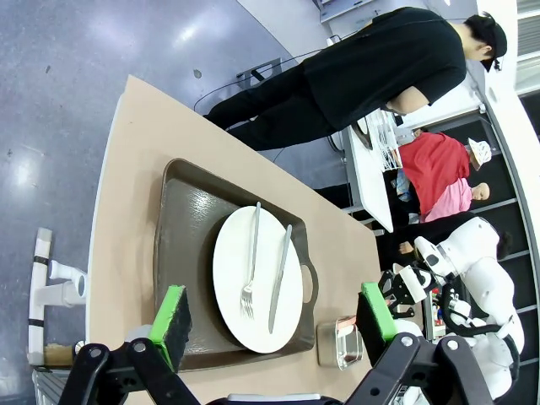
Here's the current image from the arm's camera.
Operator: the point at (429,153) or the point at (268,18) nearer to camera
Robot: point at (429,153)
Operator: the point at (113,66) or the point at (376,309) nearer to camera
Robot: point at (376,309)
Operator: how far apart the point at (376,309) and the point at (429,153)
Give it in metres.
Robot: 2.27
Operator: Let me check the distance from the point at (268,18) to the point at (113,66). Give it in metres.
Robot: 2.19
